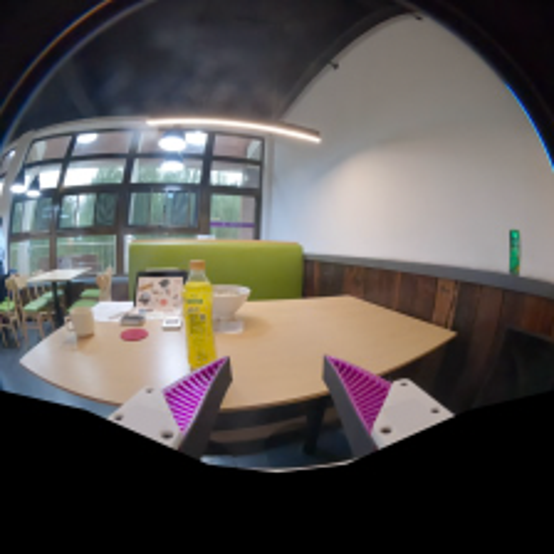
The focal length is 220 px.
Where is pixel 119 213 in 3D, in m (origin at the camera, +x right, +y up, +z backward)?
(-2.388, 0.933, -2.497)

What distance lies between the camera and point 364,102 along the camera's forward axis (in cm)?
117.8

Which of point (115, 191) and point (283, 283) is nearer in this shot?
point (283, 283)

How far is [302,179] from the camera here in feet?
7.344

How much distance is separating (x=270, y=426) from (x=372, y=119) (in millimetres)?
2217

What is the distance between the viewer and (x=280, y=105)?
8.484 ft

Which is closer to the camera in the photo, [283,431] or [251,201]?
[283,431]

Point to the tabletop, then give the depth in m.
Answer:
(298, 342), 0.563 m

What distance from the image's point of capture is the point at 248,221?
11.163 ft

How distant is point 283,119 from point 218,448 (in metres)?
3.804

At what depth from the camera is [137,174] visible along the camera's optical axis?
8.200ft

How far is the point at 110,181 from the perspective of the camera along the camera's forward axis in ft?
7.566

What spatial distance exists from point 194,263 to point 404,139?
4.476 ft

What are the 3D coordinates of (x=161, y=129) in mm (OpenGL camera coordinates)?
(-1881, 2361, -2481)

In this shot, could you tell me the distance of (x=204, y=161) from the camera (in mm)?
2920

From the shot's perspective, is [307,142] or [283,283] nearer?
[283,283]

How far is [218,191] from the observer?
10.194ft

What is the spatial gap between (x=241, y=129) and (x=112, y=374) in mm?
3638
